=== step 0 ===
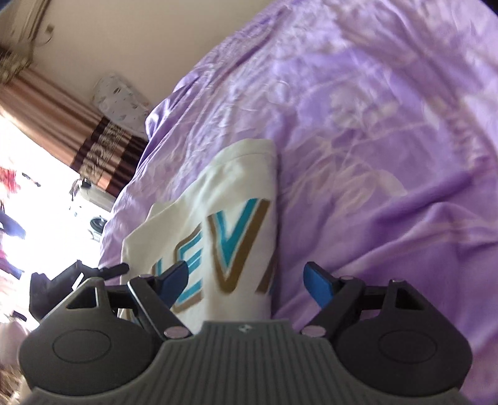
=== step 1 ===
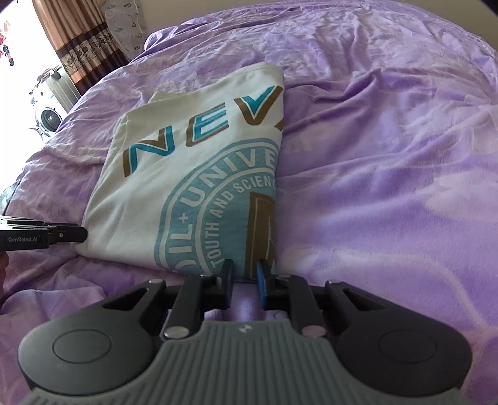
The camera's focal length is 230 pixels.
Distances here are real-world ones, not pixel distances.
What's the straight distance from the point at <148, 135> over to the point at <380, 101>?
304 millimetres.
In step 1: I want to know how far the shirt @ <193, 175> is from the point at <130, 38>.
2082 millimetres.
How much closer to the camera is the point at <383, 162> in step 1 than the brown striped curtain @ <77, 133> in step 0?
1132 millimetres.
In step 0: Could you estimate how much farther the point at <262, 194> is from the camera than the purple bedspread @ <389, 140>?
48 millimetres.
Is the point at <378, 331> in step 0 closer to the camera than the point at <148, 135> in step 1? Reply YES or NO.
YES.
